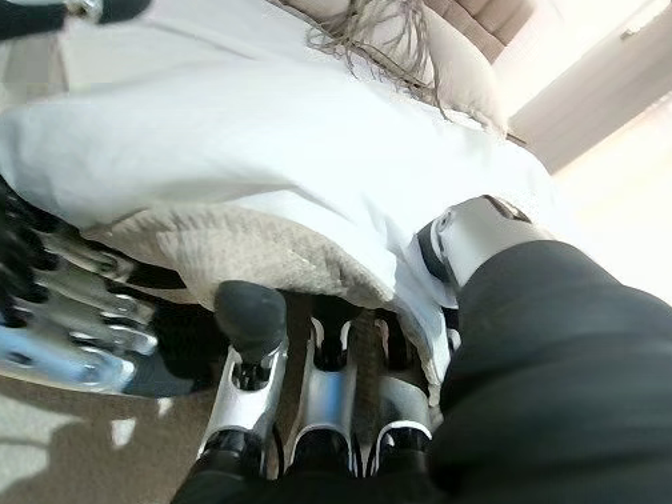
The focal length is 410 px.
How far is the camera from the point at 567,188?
276.7 centimetres

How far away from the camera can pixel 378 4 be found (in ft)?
3.644

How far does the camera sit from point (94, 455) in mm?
271

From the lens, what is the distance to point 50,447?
267 millimetres

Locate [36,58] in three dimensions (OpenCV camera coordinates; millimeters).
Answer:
(-371, -242, 545)

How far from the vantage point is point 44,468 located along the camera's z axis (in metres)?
0.262

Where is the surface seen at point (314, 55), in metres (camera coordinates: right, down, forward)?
(-0.047, -0.448, 0.954)

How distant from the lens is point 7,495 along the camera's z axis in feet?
0.834

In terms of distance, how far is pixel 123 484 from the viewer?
26.9 cm

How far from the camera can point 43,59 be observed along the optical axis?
53.7cm

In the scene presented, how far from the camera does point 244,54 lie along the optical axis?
2.436 ft

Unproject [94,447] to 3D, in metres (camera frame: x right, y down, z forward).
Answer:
(-0.153, 0.125, 0.273)

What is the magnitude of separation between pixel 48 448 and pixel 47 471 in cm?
1.3
